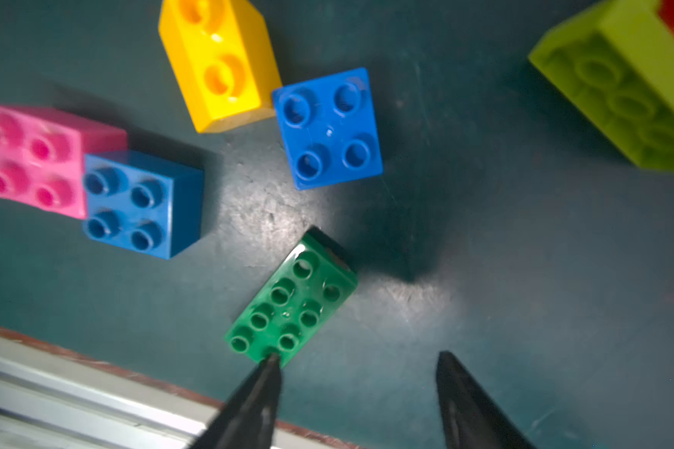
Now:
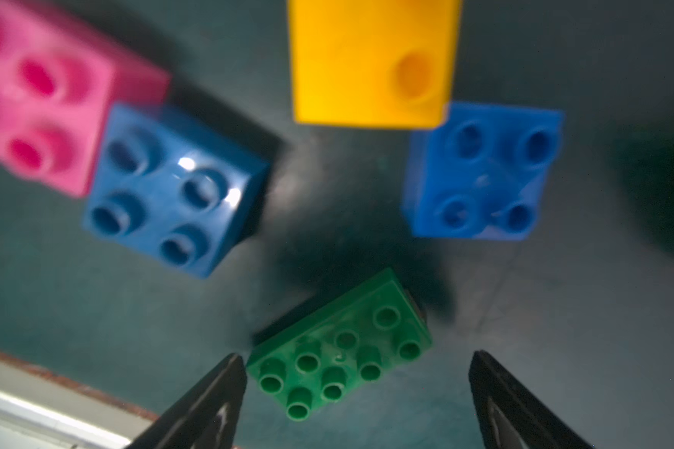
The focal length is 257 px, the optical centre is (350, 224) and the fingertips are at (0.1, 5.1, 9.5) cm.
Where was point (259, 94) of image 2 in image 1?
[183, 126]
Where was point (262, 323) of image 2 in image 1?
[238, 296]
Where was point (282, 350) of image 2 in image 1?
[243, 315]
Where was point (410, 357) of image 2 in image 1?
[334, 299]
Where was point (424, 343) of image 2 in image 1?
[348, 285]
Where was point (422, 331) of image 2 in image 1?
[339, 275]
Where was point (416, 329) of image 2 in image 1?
[332, 275]
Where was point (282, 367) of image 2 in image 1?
[248, 329]
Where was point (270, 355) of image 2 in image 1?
[238, 321]
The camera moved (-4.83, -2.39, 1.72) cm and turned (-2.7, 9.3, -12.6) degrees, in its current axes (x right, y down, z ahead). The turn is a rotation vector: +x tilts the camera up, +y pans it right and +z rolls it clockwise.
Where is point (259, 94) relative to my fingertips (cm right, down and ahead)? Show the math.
Same point in image 1: (183, 126)
Lens distortion: small
Corrected for the turn = (183, 126) rotated by (2.7, -9.3, 12.6) degrees = (144, 54)
Shift in x = 144 - 259 = -115 px
Pixels from centre = 144 - 350 = -206 px
Depth = (focal length × move right - pixels from centre × move ahead) / shift = (257 × (-4.83) - (-206) × 1.72) / (-115) = (-1241.31 - (-354.32)) / (-115) = -886.99 / (-115) = 7.7 cm
Right of the camera ≈ -2.7 cm
Down from the camera ≈ -3.6 cm
Offset = (right, down, depth) - fingertips = (-2.7, -3.6, 7.7) - (0.1, 5.1, 9.5) = (-2.8, -8.7, -1.8) cm
If I closed now, would that point be between the fingertips? no
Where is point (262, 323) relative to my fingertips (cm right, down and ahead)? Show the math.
Same point in image 1: (238, 296)
Lens distortion: small
Corrected for the turn = (238, 296) rotated by (2.7, -9.3, 12.6) degrees = (173, 256)
Shift in x = 173 - 262 = -89 px
Pixels from centre = 173 - 350 = -177 px
Depth = (focal length × move right - pixels from centre × move ahead) / shift = (257 × (-4.83) - (-177) × 1.72) / (-89) = (-1241.31 - (-304.44)) / (-89) = -936.87 / (-89) = 10.5 cm
Right of the camera ≈ -3.6 cm
Down from the camera ≈ 3.8 cm
Offset = (right, down, depth) - fingertips = (-3.6, 3.8, 10.5) - (0.1, 5.1, 9.5) = (-3.7, -1.3, 1.0) cm
If I closed now, would that point be between the fingertips? maybe
